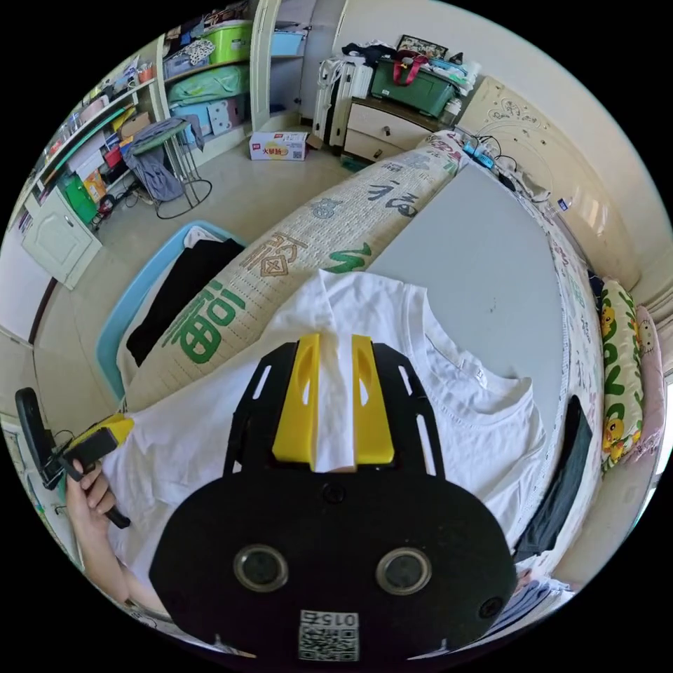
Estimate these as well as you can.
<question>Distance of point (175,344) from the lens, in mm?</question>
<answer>264</answer>
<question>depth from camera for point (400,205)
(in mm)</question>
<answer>443</answer>
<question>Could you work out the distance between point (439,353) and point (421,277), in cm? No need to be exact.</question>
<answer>15</answer>
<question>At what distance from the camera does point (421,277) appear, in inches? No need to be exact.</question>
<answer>14</answer>
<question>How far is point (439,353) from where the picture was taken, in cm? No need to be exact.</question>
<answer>30</answer>
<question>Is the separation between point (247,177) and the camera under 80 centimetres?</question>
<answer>No.</answer>
